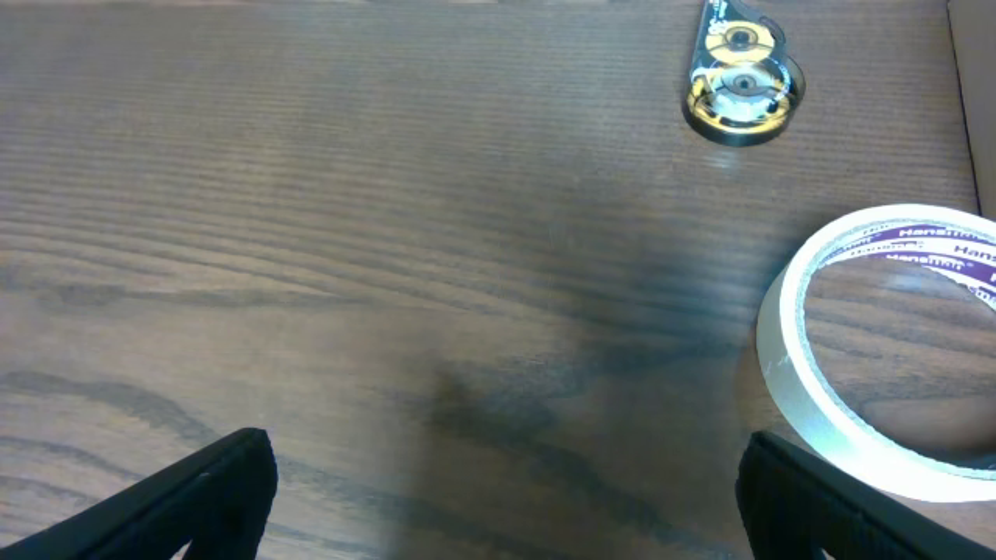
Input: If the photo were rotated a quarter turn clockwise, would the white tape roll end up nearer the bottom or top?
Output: Bottom
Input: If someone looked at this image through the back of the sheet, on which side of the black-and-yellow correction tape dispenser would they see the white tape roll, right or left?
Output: Left
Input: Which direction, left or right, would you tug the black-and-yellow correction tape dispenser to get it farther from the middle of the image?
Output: Right
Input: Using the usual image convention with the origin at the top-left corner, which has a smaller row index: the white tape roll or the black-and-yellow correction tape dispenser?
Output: The black-and-yellow correction tape dispenser
